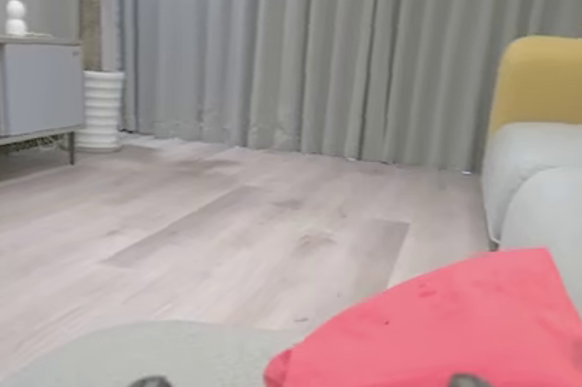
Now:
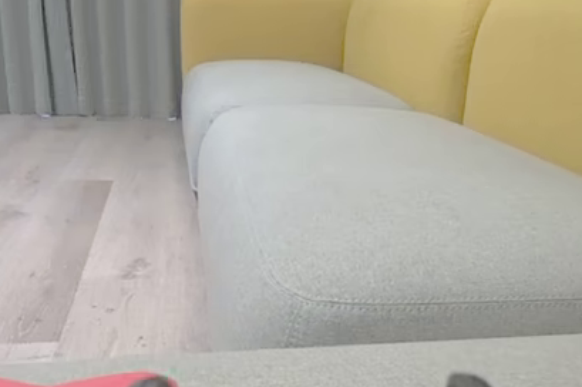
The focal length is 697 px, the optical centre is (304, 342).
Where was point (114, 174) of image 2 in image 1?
[412, 218]
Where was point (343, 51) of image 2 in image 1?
out of view
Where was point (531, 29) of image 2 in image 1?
out of view
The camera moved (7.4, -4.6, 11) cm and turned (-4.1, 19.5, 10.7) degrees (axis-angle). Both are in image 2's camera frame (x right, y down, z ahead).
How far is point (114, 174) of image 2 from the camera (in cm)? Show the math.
Match in image 1: (412, 218)
Lens distortion: small
Corrected for the turn = (412, 218) rotated by (4.1, -19.5, -10.7) degrees = (143, 168)
Parallax in x = 143 − 114 = 29 px
Pixels from centre = 143 − 304 = -161 px
Depth = (focal length × move right − pixels from centre × move ahead) ÷ parallax = (697 × 7.4 − (-161) × 11) ÷ 29 = (5157.8 − (-1771)) ÷ 29 = 6928.8 ÷ 29 = 238.9 cm
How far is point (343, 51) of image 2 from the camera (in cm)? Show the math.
Match in image 1: out of view, so can't triangulate
Depth by eye ≈ 262.3 cm
